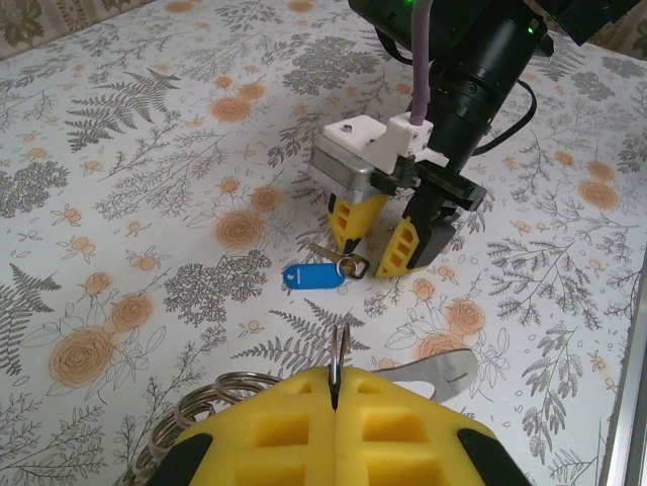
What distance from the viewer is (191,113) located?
43.1cm

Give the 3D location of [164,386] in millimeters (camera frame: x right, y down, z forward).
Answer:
(-107, 94, 258)

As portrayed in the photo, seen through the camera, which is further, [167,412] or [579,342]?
[579,342]

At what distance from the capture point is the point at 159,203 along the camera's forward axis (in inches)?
13.83

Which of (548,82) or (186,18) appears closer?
(548,82)

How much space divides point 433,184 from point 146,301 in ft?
0.730

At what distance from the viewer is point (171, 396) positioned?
25.5 cm

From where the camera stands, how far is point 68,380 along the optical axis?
0.840 ft

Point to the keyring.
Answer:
(337, 354)

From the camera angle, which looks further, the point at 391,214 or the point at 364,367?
the point at 391,214

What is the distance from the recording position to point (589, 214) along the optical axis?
38.2 cm

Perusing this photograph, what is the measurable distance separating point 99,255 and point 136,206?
0.184ft

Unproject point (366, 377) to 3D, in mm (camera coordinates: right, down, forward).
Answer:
(8, 28, 84)

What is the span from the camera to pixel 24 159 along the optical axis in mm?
372

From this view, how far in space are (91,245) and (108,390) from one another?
12.5 cm

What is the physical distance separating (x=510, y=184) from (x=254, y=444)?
39.7cm

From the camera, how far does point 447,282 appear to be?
1.057ft

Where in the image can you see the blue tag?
(311, 274)

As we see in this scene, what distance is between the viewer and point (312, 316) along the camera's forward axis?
29.6 centimetres
